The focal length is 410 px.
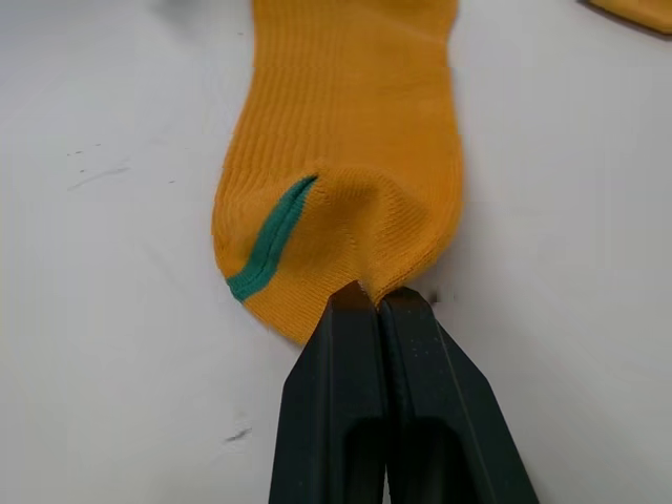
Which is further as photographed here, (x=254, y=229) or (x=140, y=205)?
(x=140, y=205)

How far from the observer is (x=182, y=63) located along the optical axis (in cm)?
16.6

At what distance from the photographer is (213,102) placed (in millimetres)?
153

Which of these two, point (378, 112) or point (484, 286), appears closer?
point (484, 286)

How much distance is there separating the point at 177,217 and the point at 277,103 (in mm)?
54

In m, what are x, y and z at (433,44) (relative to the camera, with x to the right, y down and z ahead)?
(0.039, -0.080, 0.158)

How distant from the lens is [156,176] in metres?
0.137

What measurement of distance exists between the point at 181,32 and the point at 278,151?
0.305ft

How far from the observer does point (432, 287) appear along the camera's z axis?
0.359ft

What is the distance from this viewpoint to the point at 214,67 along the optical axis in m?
0.163

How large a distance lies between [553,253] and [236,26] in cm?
15.5

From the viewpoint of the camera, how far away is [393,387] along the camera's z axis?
64 millimetres

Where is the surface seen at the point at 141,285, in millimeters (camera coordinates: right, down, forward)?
(-56, 10, 118)

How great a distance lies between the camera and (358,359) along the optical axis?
0.065 metres

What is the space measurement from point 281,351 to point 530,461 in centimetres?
6.3

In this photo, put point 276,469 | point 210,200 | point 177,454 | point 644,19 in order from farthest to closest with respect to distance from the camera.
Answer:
point 644,19 > point 210,200 > point 177,454 > point 276,469

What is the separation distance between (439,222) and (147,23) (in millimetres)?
167

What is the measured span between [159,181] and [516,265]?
0.115 m

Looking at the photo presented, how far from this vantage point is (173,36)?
176 mm

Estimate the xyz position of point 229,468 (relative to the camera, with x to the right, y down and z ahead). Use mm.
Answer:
(-24, 51, 95)

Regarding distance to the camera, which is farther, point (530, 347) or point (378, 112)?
point (378, 112)

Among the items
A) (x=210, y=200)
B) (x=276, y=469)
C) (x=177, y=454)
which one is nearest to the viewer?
(x=276, y=469)

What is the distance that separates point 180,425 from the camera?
10.0cm
